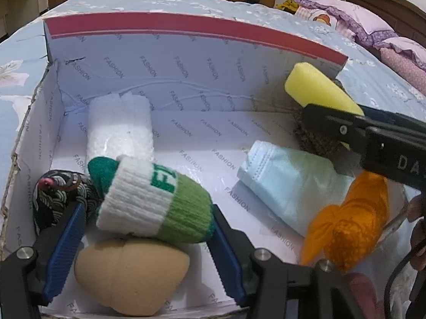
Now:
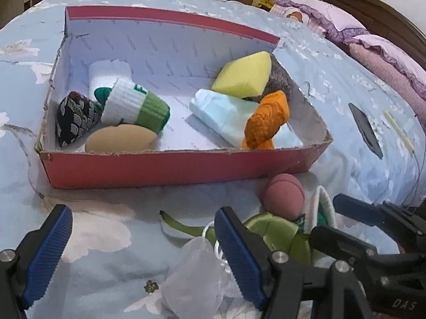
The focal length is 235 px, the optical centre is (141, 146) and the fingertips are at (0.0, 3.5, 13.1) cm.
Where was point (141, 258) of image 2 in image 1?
out of view
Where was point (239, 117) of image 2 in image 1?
[305, 187]
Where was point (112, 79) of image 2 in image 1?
[120, 136]
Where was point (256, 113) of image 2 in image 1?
[351, 218]
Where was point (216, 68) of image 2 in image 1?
[266, 98]
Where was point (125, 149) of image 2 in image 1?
[133, 306]
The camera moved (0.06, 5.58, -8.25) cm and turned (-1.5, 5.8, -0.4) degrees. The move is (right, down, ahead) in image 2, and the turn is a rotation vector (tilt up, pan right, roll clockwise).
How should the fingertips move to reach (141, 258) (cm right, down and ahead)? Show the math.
In image 1: out of view, so can't triangulate
Depth by eye ≈ 14.4 cm
Right of the camera ≈ 0.0 cm
Down from the camera ≈ 7.5 cm
Offset = (right, down, depth) - fingertips = (0.0, 7.5, 14.4) - (0.0, 3.5, 13.1) = (0.0, 4.0, 1.3) cm
Would the fingertips close on that exact spot? no
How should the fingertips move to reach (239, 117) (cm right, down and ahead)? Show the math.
In image 1: (305, 187)
Lens distortion: too large to triangulate
Depth by eye ≈ 22.3 cm
Right of the camera ≈ 10.0 cm
Down from the camera ≈ -3.0 cm
Offset = (right, down, depth) - fingertips = (10.0, -3.0, 22.3) - (0.0, 3.5, 13.1) = (10.0, -6.5, 9.2) cm
Would the fingertips close on that exact spot? no
